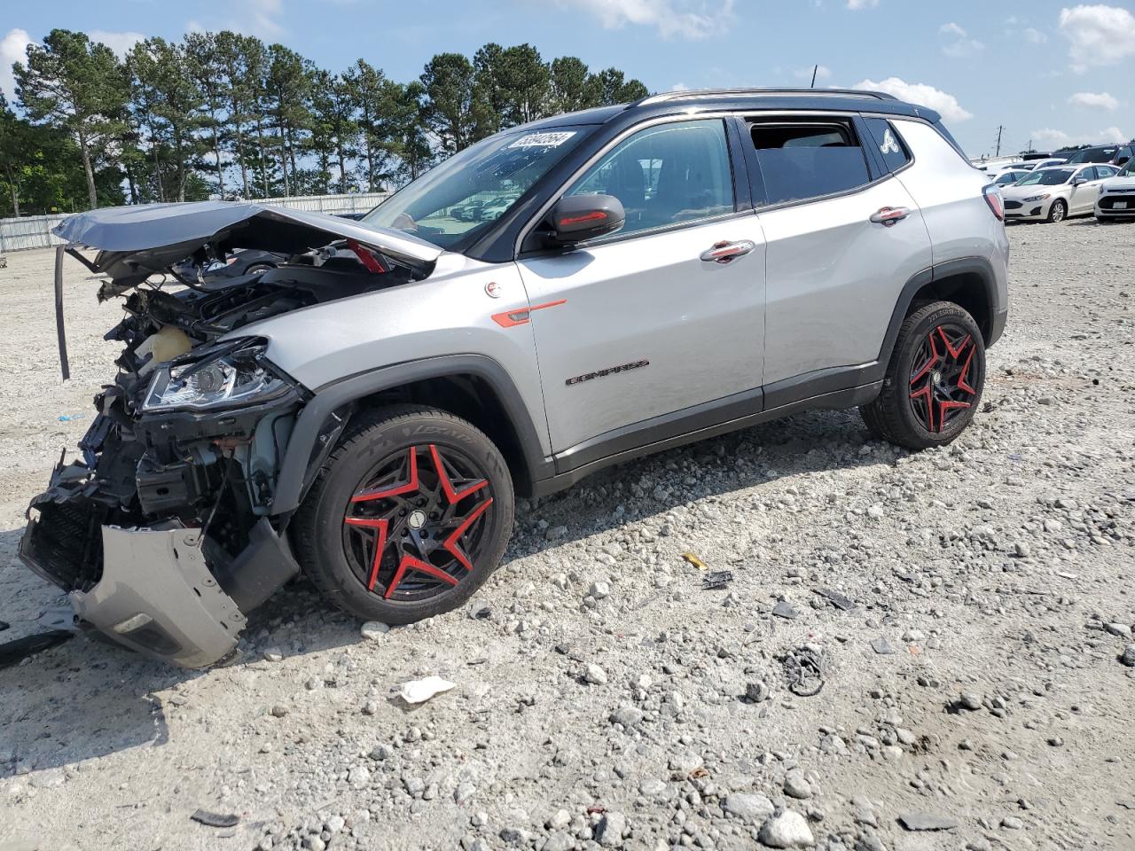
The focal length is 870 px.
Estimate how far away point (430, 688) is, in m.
3.076
